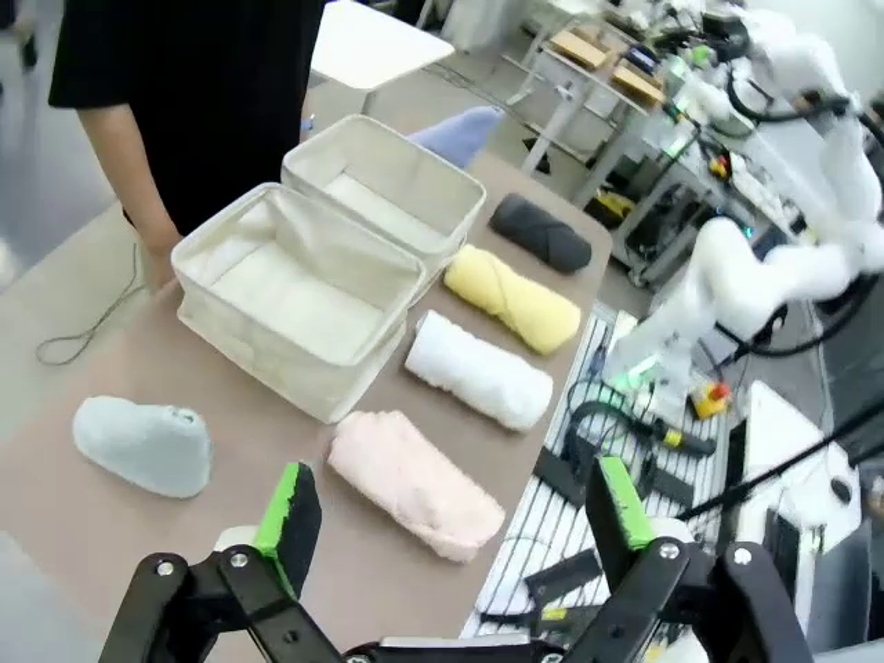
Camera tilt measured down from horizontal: 50°
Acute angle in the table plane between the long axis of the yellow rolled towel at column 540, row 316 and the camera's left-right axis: 30°
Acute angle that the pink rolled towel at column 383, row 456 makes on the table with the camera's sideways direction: 36°
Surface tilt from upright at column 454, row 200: 2°
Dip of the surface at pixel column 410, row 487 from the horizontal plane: 13°
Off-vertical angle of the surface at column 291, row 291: 89°
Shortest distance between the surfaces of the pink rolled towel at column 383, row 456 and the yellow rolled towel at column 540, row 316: 26.4 cm
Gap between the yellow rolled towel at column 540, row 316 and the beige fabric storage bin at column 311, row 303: 10.6 cm
